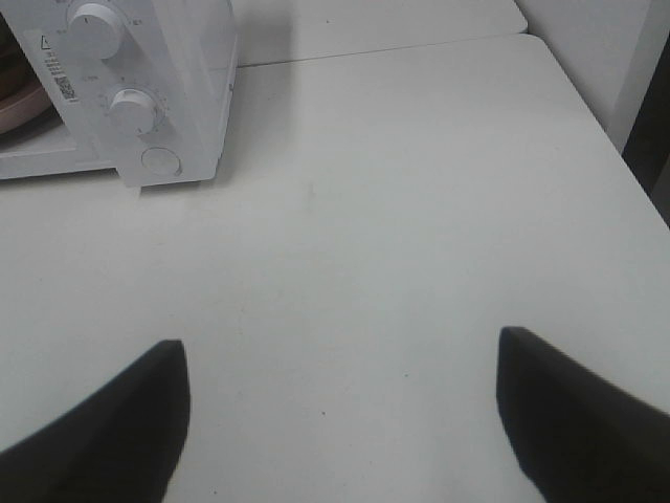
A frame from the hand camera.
How far should the end effector advance along its axis to be level with the dial seen at (133, 109)? Report lengths in centimeters. Roughly is fine. Leave out the unit.

37

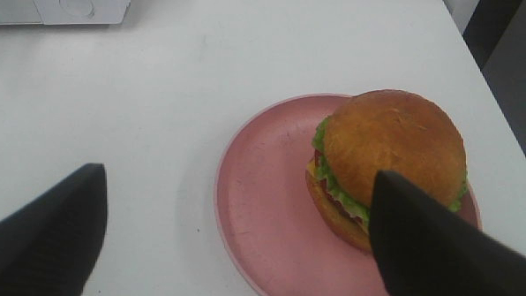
How far should the end effector advance along its axis to be level with the pink plate seen at (280, 244)? Report lengths in centimeters. Roughly is fine. Leave out the unit.

18

